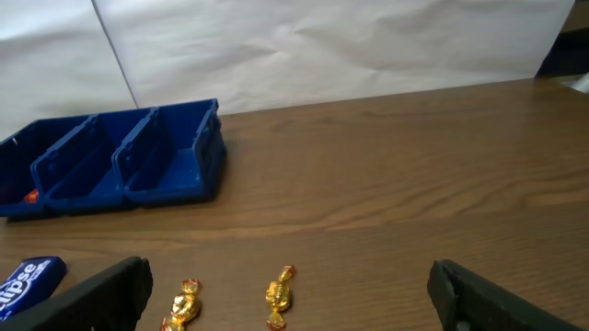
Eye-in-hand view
So that the arms' paths don't cross, which object should the right-hand arm in the image handle, the blue pack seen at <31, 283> or the gold candy seen at <279, 297>?
Options: the blue pack | the gold candy
the gold candy
Would moving the gold candy seen at <279, 297> a bit to the right, as the camera sees it, bring it sideways closer to the blue pack?
Options: yes | no
no
